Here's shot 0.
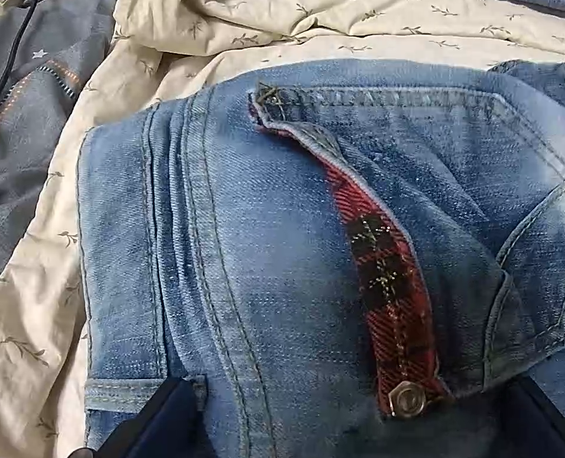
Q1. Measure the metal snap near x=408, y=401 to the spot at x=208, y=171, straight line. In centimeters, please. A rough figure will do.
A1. Roughly 9 cm.

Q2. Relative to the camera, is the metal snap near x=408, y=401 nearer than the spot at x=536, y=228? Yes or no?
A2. Yes.

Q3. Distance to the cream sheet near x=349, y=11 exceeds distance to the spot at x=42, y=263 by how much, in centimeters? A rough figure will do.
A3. Roughly 11 cm.

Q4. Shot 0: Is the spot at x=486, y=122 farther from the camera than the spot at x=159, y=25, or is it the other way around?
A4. The spot at x=159, y=25.

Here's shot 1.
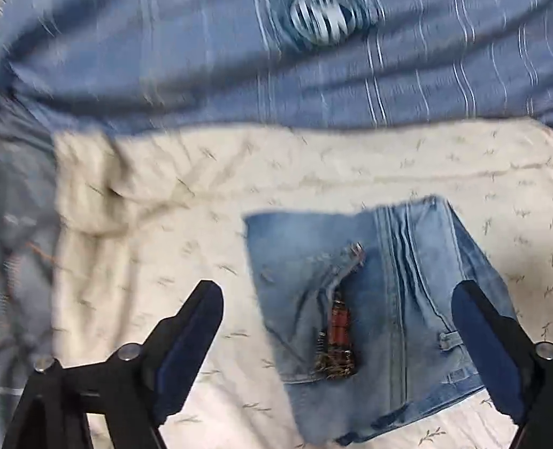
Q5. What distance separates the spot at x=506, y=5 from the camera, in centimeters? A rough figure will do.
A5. Roughly 36 cm.

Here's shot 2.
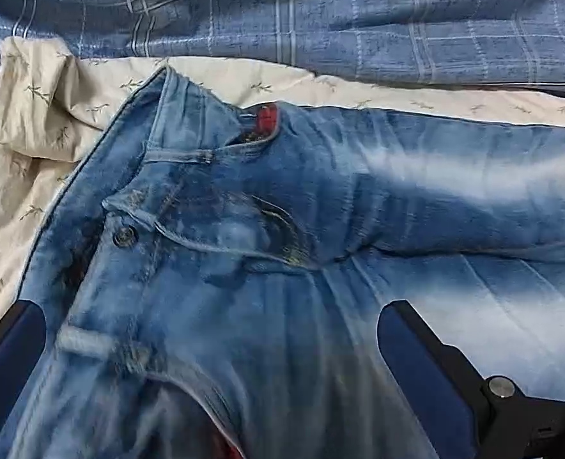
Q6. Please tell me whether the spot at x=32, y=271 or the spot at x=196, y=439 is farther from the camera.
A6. The spot at x=32, y=271.

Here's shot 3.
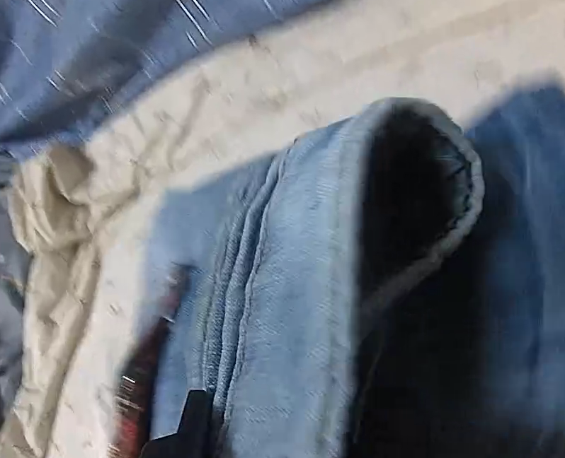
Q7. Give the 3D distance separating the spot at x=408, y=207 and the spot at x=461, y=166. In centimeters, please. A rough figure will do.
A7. Roughly 2 cm.

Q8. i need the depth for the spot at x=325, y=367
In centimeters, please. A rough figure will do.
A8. Roughly 8 cm.

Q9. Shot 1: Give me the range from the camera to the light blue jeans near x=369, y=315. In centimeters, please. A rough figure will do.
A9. Roughly 25 cm.

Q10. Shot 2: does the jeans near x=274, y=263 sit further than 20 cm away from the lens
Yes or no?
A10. Yes.

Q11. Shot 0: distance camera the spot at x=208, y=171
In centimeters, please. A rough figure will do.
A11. Roughly 12 cm.

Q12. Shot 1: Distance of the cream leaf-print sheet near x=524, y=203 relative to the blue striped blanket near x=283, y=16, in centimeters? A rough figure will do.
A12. Roughly 42 cm.

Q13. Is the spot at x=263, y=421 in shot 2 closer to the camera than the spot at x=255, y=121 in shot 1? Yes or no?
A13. Yes.

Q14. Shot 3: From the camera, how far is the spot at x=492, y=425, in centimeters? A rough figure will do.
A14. Roughly 11 cm.

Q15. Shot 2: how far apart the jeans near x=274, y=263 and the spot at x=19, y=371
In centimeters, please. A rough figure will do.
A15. Roughly 17 cm.

